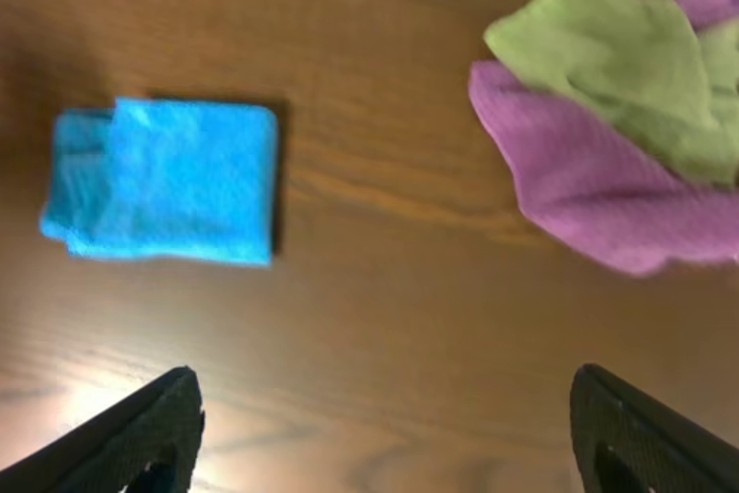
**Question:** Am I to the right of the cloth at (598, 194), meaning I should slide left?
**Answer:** No.

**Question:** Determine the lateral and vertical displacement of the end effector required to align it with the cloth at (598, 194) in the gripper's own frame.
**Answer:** Right: 17.0 cm; down: 5.9 cm.

